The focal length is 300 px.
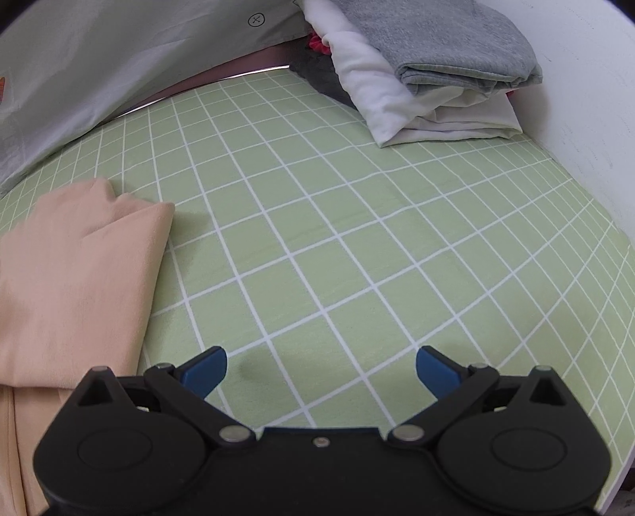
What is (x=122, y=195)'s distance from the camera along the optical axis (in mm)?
207

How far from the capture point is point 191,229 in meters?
0.210

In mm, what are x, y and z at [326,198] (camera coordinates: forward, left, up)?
(234, -2, 62)

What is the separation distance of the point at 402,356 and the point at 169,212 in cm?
19.1

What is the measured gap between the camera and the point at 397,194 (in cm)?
24.2

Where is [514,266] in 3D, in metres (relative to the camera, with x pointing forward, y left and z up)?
(0.211, -0.160, 0.007)

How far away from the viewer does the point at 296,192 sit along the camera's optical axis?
0.235 metres

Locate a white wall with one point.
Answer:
(587, 119)

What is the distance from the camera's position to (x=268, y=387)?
154mm

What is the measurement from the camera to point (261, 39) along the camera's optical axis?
0.353 m

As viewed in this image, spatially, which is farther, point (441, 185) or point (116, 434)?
point (441, 185)

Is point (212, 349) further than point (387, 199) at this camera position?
No

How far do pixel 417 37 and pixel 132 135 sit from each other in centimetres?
35.4

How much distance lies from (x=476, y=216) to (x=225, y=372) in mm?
236

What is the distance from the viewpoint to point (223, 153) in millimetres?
263

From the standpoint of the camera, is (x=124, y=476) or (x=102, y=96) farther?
(x=102, y=96)

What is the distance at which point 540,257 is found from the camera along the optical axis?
220 mm

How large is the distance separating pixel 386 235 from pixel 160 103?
38.9 centimetres
